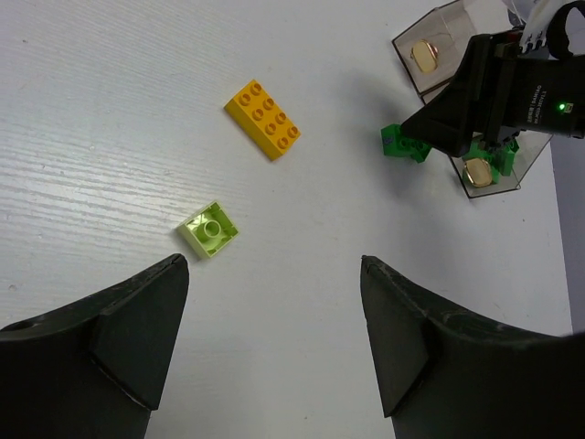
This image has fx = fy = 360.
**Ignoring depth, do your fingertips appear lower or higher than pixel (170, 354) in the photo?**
higher

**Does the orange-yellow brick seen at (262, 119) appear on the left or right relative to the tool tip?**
left

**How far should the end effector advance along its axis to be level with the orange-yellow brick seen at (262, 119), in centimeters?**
18.1cm

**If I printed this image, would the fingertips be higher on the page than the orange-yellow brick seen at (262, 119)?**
no

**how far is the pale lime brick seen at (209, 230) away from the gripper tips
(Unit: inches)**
5.3in

